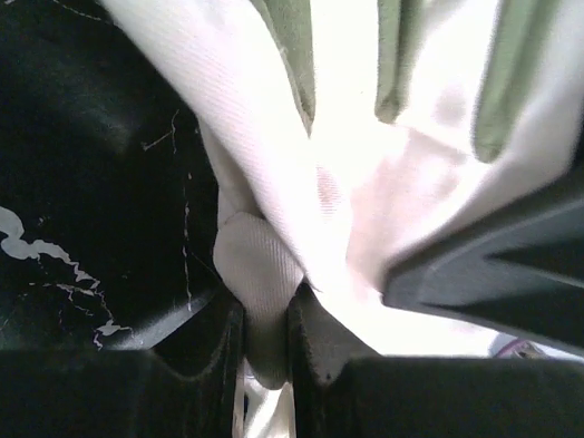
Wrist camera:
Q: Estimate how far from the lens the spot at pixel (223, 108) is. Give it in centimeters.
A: ~9.8 cm
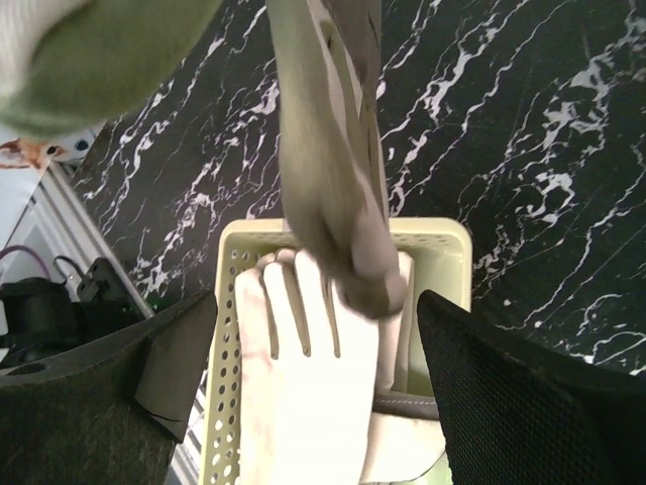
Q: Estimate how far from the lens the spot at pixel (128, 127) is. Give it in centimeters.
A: ~55.6 cm
